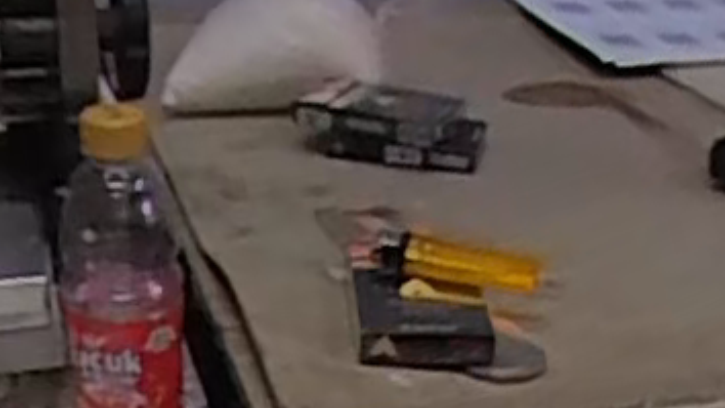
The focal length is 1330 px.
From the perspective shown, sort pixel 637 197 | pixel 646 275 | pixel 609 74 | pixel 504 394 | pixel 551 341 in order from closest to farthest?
pixel 504 394, pixel 551 341, pixel 646 275, pixel 637 197, pixel 609 74

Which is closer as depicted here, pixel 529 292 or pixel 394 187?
pixel 529 292

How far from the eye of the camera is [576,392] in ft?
1.909

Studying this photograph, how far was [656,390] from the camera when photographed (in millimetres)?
582

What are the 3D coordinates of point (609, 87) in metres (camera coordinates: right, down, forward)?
(0.188, -0.089, 1.017)

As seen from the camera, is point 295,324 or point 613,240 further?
point 613,240

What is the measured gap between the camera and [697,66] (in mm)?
1079

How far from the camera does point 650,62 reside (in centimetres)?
107.2

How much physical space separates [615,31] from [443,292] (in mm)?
669

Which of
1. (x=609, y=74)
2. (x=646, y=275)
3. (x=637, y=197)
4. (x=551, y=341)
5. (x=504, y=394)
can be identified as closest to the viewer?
(x=504, y=394)

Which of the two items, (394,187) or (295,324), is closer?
(295,324)

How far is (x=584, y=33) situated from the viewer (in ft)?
4.068

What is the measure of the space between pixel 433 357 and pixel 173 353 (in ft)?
0.411

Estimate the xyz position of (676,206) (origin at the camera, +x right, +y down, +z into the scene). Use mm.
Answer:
(193, 1, 817)

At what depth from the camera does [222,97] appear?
40.35 inches

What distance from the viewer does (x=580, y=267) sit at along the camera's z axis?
69.7 centimetres

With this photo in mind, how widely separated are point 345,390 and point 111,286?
5.38 inches

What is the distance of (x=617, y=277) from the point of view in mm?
703

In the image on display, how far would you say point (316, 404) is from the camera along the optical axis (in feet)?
1.840

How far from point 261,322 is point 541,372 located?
5.26 inches

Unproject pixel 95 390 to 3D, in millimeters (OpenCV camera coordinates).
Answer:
(-127, 89, 628)

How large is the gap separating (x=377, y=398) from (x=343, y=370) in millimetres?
27

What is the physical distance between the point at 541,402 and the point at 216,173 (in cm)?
37.2
